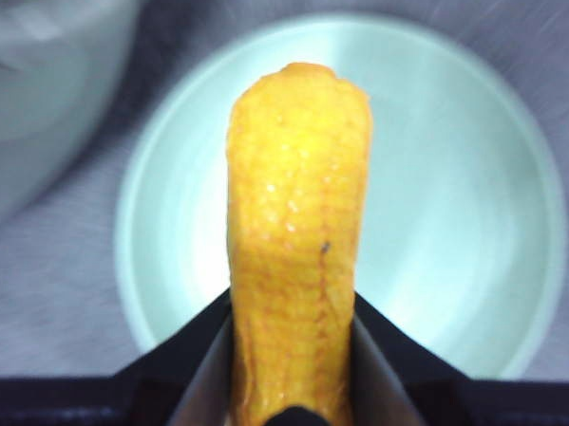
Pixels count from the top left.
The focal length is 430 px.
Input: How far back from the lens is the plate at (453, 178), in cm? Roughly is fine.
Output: 22 cm.
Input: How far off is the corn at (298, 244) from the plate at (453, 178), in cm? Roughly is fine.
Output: 15 cm.
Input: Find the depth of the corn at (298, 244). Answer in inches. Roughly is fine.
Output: 4 in.
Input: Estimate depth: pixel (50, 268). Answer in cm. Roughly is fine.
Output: 21 cm.
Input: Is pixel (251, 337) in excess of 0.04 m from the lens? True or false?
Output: True.
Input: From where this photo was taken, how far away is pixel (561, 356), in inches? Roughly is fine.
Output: 9 in.
